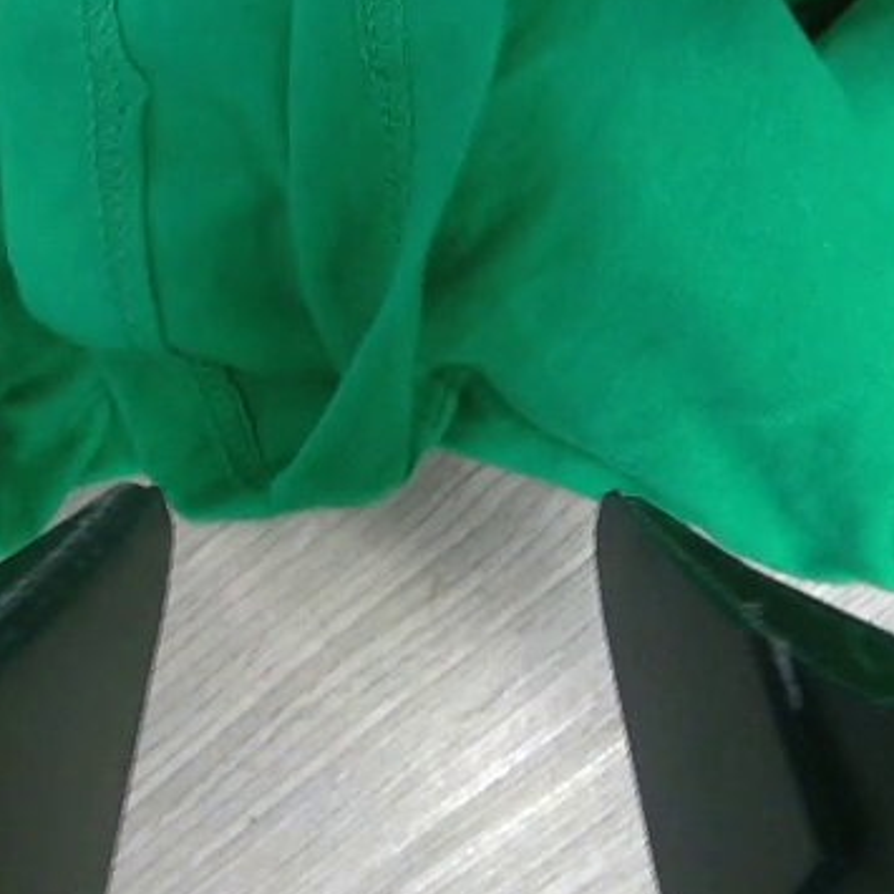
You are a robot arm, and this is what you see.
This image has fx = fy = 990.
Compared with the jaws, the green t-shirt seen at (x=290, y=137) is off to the left.
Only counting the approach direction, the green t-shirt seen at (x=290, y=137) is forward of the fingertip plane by 1.4 inches.
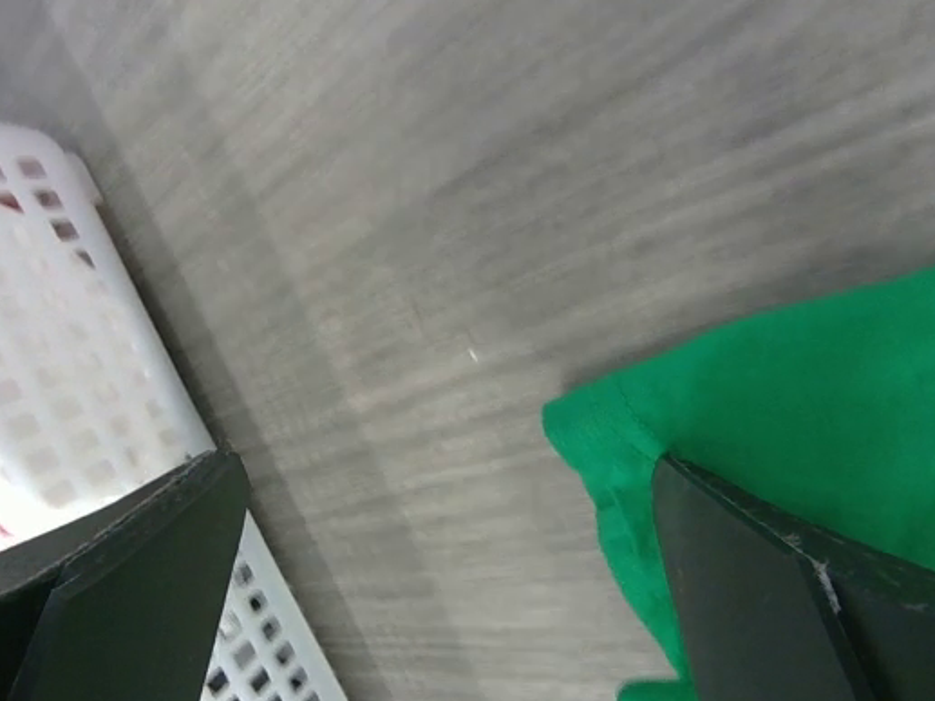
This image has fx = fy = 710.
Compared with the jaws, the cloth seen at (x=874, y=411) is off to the right.
